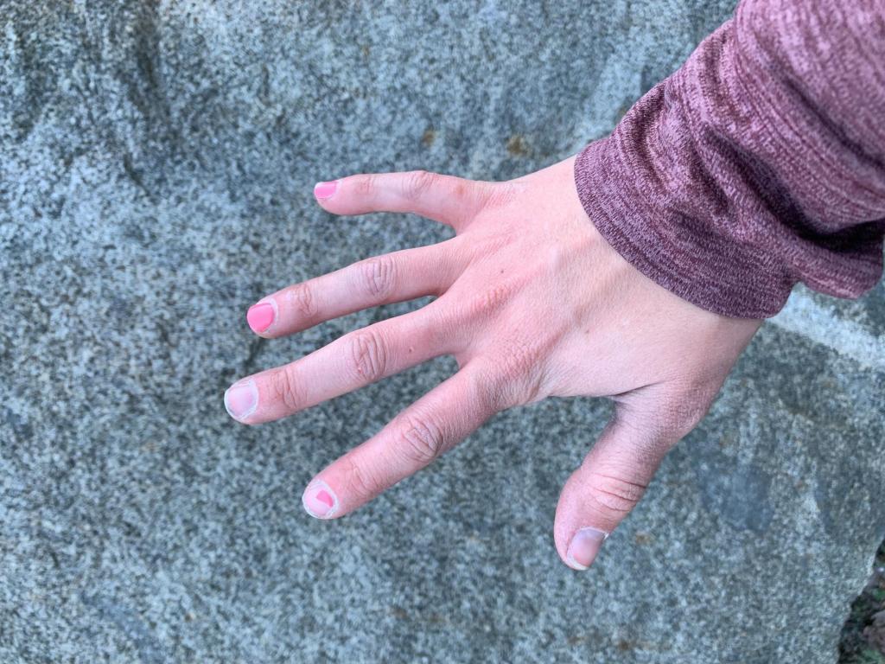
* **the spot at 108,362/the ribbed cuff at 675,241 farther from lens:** The spot at 108,362
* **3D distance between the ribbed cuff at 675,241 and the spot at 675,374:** 5 centimetres
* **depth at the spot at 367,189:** 45 centimetres
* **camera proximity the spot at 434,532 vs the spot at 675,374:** The spot at 675,374
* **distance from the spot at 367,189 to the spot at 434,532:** 15 centimetres
